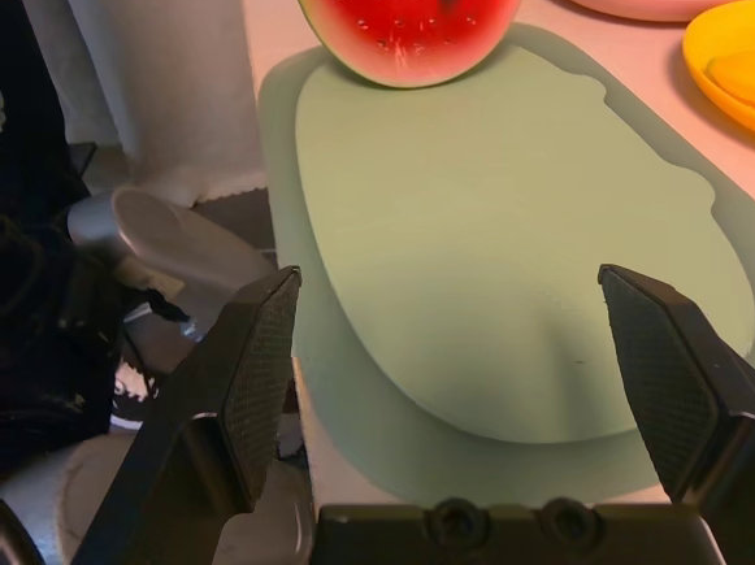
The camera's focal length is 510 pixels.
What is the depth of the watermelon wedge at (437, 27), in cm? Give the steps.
True span ≈ 11.1 cm
Edges: (313, 29), (506, 27)
Span in the image = √((506 - 313)² + (29 - 27)²) = 193 px
Depth = focal length · true span / span in the image = 510 · 11.1 / 193 = 29.3 cm
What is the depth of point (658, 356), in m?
0.098
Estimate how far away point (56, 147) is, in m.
0.701
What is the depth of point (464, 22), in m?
0.293
